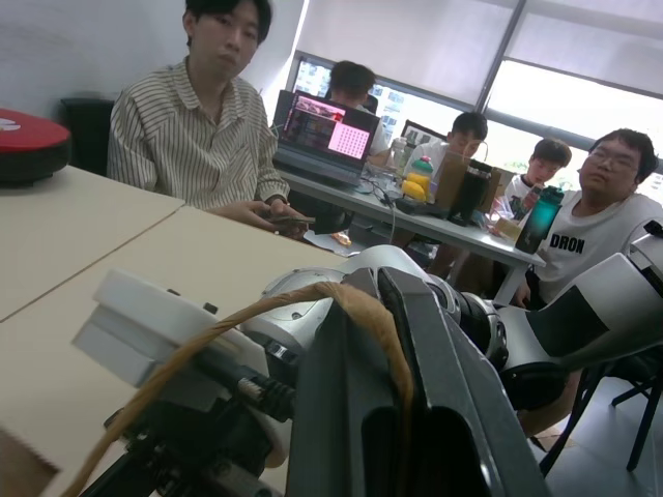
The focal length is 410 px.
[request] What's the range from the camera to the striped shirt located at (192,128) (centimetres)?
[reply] 96
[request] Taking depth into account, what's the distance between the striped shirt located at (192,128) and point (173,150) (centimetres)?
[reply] 7
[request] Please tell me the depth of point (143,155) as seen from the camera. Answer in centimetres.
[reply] 97
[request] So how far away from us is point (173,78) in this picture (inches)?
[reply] 37
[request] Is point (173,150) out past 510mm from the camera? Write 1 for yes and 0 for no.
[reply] 1
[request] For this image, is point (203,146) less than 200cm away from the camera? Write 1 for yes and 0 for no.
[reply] 1
